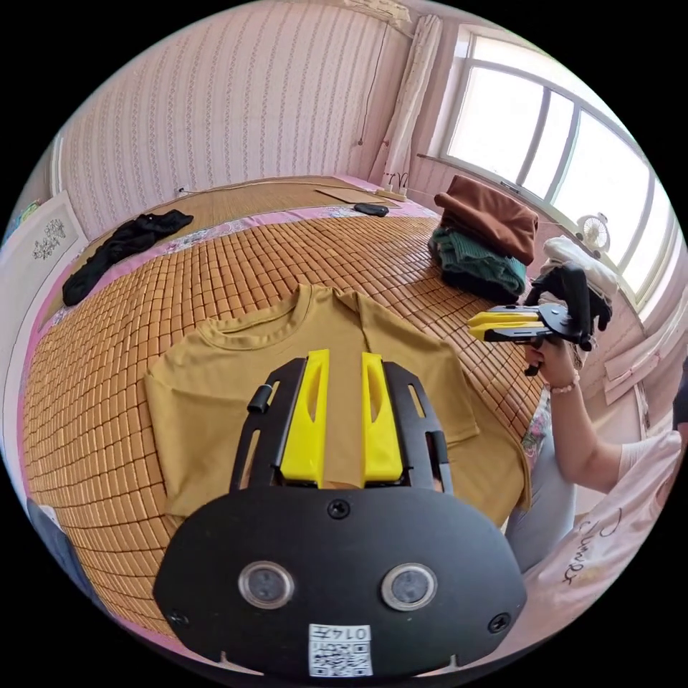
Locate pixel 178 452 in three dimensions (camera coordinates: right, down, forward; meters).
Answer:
(-0.234, 0.142, 0.200)

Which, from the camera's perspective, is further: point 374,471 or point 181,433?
point 181,433

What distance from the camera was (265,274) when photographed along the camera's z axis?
1.477 ft

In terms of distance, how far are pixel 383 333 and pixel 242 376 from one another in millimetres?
266

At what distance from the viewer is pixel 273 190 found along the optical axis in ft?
3.233

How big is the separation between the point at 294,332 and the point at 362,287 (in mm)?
211

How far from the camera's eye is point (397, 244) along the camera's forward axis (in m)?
0.666

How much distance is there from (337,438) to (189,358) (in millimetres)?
278

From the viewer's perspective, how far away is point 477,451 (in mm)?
265

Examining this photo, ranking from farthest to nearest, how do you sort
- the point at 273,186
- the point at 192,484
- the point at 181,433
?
the point at 273,186 > the point at 181,433 > the point at 192,484

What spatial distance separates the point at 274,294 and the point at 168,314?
0.252m

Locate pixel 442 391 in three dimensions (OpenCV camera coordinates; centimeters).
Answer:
(16.7, 7.0, 32.0)

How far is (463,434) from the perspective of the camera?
0.278m

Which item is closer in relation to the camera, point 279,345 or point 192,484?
point 192,484

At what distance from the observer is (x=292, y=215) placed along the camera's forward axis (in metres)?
0.718

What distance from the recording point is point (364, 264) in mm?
538

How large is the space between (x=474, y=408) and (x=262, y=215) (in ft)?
3.200

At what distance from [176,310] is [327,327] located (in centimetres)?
34.5

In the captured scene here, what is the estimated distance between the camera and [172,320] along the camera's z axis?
330 mm

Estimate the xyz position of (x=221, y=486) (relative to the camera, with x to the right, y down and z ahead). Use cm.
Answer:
(-15.7, 17.2, 19.2)

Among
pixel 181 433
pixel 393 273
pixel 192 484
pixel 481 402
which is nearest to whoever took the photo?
pixel 192 484

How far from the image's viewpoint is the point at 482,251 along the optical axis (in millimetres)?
438

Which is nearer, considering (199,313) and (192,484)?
(192,484)
